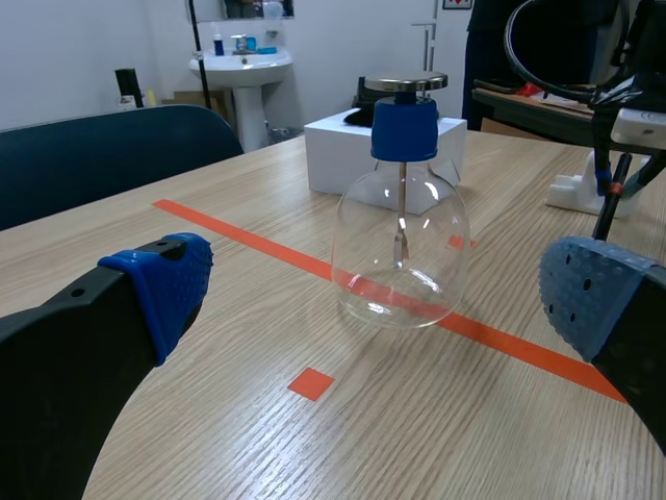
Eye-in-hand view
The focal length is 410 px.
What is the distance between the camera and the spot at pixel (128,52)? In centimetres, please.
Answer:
196.2 centimetres
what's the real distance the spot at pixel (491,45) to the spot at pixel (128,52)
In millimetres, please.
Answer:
1702 millimetres
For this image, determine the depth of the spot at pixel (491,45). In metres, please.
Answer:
1.160 metres
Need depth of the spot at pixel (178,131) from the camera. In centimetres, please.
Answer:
61.2 centimetres
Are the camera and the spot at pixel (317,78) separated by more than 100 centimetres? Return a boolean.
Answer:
true
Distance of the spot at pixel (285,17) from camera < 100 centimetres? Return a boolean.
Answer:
false
